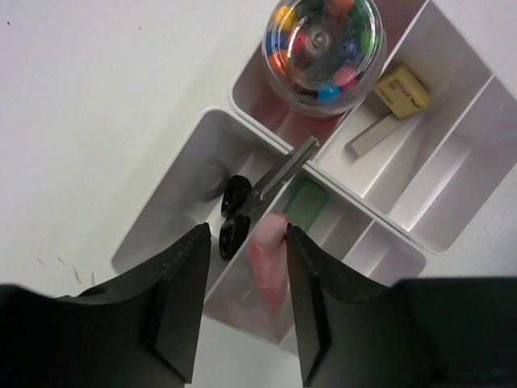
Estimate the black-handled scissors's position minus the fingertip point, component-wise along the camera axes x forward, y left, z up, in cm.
9.2, 1.3, 1.7
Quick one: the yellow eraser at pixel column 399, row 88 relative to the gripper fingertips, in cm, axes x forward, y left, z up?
5.8, -9.7, 8.8
